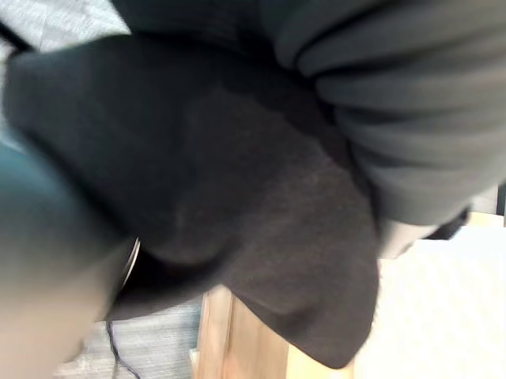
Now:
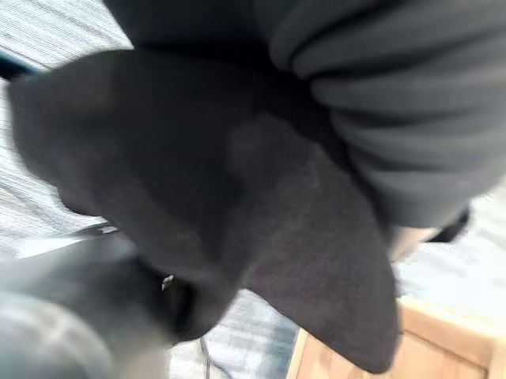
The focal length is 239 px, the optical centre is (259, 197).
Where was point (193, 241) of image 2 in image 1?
moved
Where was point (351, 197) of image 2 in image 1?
moved
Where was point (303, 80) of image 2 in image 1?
on the gripper
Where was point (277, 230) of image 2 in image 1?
moved
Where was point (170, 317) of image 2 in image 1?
on the gripper
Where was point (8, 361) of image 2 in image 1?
out of view
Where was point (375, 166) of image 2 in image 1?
on the gripper
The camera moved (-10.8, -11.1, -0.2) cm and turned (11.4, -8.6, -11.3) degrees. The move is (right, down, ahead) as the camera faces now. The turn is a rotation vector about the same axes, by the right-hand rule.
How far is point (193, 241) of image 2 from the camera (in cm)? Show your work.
Match in image 1: it moved, so can't triangulate
Depth: about 7.7 cm
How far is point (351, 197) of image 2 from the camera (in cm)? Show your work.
Match in image 1: it moved, so can't triangulate
Depth: about 7.6 cm
